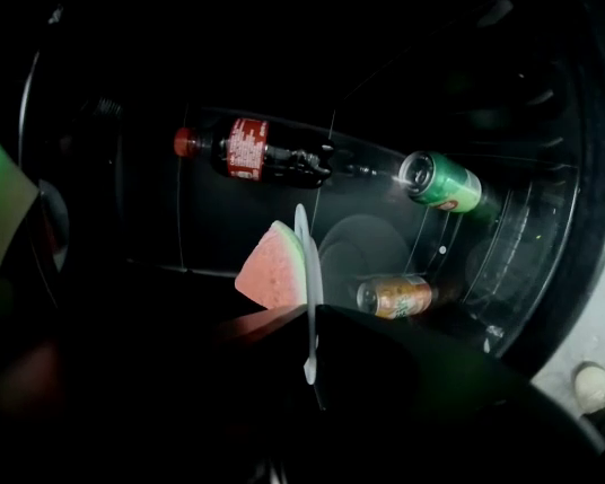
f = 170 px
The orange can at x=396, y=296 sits 23 centimetres from the camera.
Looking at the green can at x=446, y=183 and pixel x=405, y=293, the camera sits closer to the green can at x=446, y=183.
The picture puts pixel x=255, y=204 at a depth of 28 centimetres.
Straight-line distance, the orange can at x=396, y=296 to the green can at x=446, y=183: 17 centimetres.
